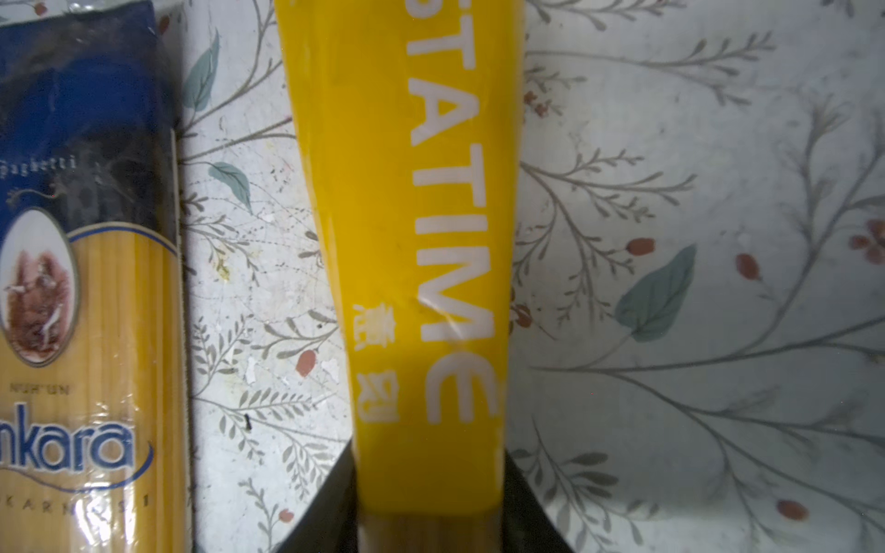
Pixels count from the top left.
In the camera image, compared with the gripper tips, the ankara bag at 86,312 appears higher.
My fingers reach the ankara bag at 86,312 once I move 0.126 m to the left, 0.022 m up and 0.036 m forward.
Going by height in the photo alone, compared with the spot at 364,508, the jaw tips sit higher.
